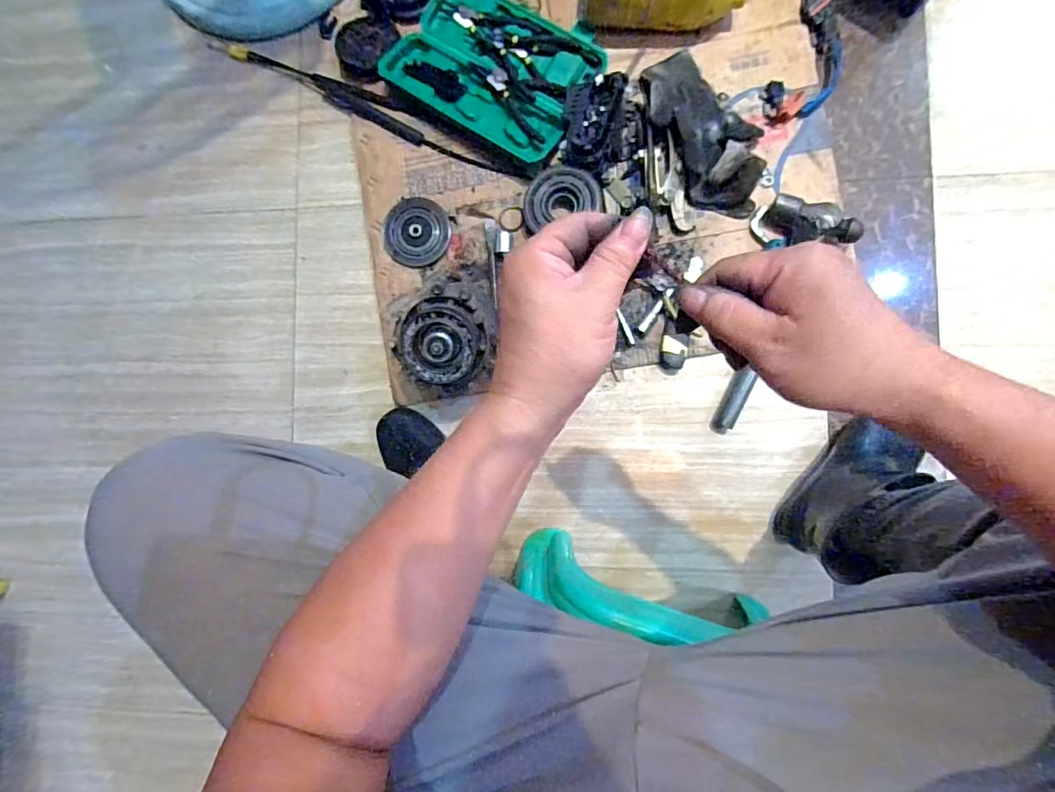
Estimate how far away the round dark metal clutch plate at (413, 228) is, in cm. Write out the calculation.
Opposite edges: (417, 196), (417, 269)
Real size ≈ 11.2 cm
Size in pixels = 269 - 196 = 73 px
Focal length ≈ 500 px
Distance = focal length × real size / size in pixels = 500 × 11.2 / 73 = 76.7 cm
